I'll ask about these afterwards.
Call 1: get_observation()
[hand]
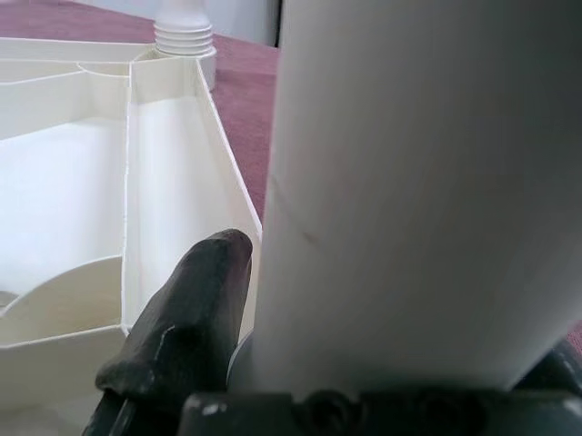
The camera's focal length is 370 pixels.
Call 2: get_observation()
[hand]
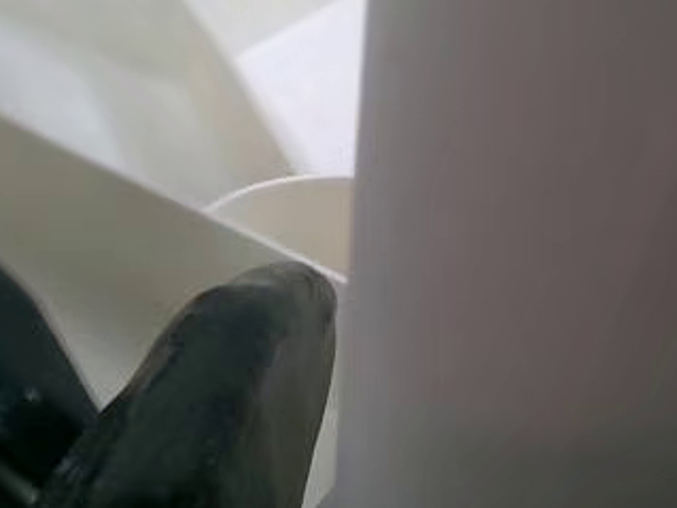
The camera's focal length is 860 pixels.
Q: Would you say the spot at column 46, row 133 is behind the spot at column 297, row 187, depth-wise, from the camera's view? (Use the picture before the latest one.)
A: yes
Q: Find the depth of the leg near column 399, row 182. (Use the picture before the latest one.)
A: Depth: 5.5 cm.
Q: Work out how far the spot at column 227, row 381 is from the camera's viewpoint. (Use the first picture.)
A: Around 7.2 cm.
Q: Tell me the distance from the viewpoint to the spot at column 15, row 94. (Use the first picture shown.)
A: Approximately 24.6 cm.
